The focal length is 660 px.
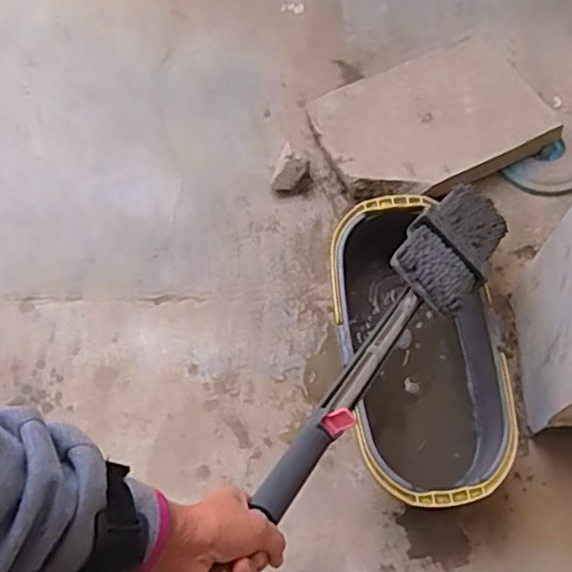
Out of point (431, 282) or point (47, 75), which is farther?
point (47, 75)

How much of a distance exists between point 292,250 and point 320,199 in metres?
0.136

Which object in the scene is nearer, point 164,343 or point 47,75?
point 164,343

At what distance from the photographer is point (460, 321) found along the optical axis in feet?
3.827

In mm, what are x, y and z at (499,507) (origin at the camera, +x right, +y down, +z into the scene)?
(380, 396, 1131)

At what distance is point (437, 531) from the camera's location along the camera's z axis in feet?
3.673

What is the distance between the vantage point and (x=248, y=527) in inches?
18.59

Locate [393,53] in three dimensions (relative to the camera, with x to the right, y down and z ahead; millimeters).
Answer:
(252, -539, 1539)

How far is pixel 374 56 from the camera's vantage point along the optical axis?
61.95 inches

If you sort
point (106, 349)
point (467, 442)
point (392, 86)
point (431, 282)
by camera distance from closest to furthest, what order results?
point (431, 282)
point (467, 442)
point (106, 349)
point (392, 86)

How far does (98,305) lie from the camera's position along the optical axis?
1310mm

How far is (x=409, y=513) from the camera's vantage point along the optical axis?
3.726 feet

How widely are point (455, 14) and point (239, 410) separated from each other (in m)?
1.068

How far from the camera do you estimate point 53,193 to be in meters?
1.435

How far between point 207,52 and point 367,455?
3.515 feet

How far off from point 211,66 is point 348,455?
3.206 feet

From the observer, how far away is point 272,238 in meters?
1.365

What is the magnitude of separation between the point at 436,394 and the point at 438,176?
0.449 metres

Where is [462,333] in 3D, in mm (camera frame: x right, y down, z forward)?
(319, 86, 1167)

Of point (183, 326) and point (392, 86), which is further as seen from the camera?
point (392, 86)

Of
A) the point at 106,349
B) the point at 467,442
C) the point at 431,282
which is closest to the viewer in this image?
the point at 431,282

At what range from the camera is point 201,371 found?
1251 millimetres

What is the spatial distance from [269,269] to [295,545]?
1.734 ft
